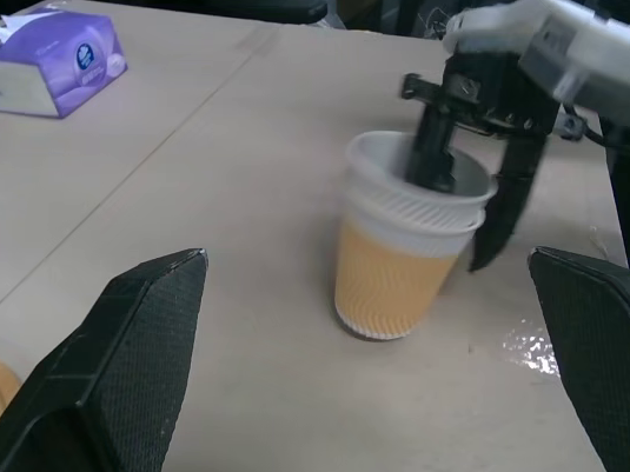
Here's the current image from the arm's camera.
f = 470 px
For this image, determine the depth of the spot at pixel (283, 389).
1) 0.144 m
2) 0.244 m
2) 0.244 m
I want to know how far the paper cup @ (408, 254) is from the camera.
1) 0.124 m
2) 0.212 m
2) 0.212 m
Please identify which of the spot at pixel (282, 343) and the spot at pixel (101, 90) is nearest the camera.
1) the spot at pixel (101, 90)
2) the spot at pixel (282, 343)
2) the spot at pixel (282, 343)
